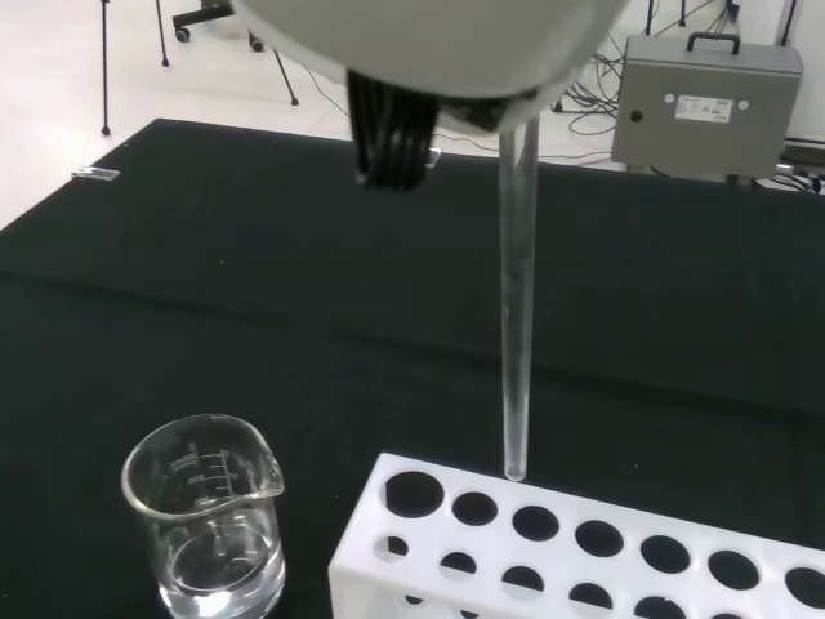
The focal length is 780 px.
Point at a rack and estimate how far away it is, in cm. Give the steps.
Pixel: (580, 556)
Edges: (342, 535), (754, 535)
Apparent size = 754 - 342 = 412 px
Real size: about 19.3 cm
Distance = focal length * real size / apparent size = 780 * 19.3 / 412 = 36.5 cm
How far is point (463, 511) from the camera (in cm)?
38.1
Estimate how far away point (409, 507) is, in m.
0.38
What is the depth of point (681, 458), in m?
0.51
